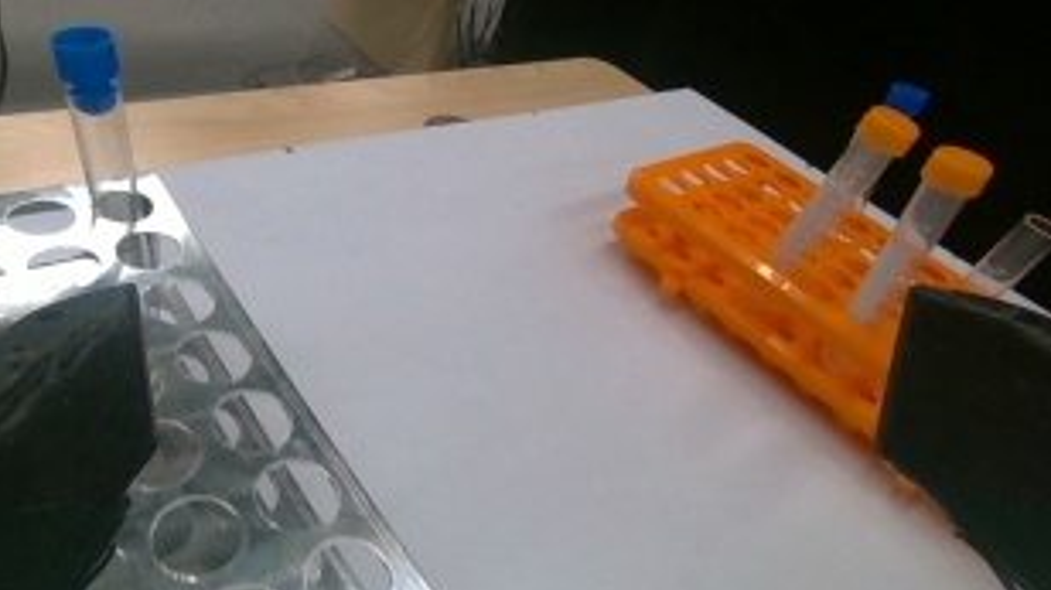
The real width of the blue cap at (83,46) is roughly 0.6 inches.
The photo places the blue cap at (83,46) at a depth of 7.7 inches.
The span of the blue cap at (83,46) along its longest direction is 0.8 inches.
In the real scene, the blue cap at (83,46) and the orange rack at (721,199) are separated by 12.6 inches, point to point.
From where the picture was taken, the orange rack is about 15.6 inches away.
